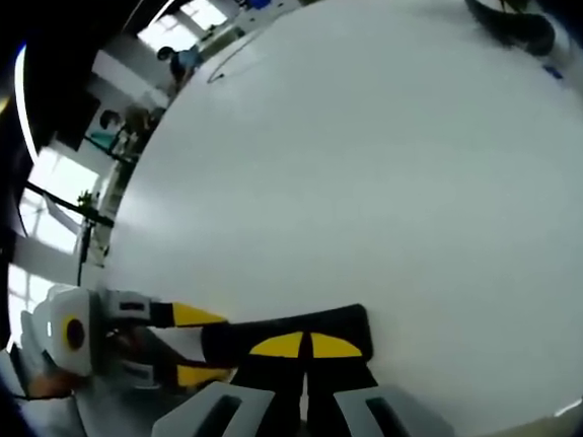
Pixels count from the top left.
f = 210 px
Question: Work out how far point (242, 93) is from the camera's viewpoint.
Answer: 350mm.

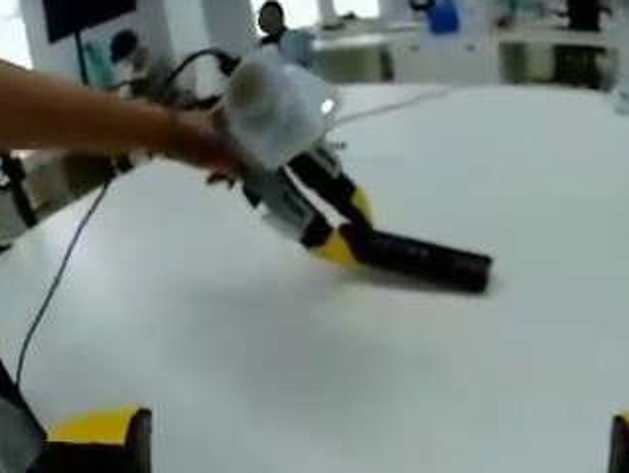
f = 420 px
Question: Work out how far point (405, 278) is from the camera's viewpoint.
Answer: 374mm.

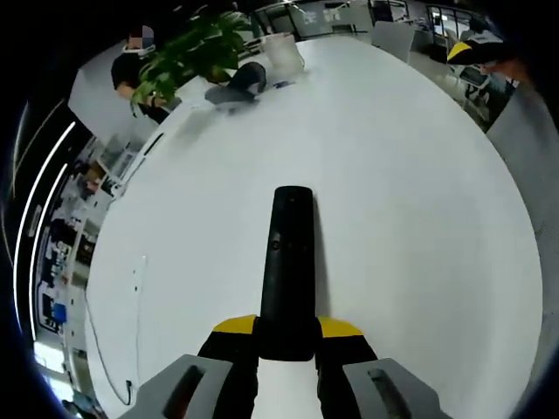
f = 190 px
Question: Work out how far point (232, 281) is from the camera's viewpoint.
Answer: 173mm.

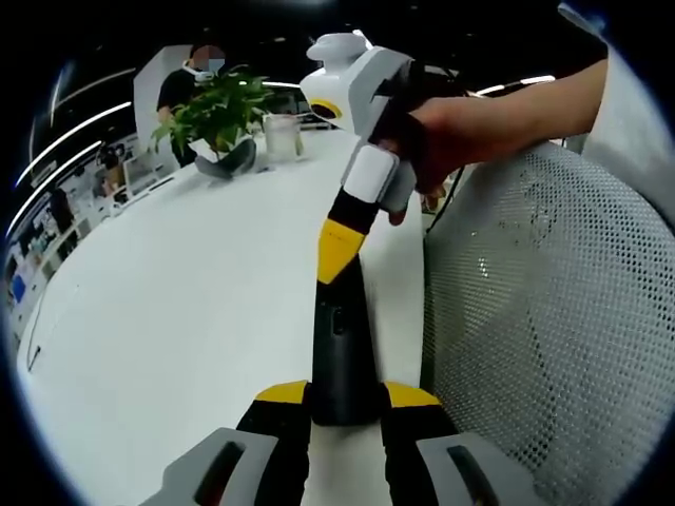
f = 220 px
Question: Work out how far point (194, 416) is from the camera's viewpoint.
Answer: 98mm.

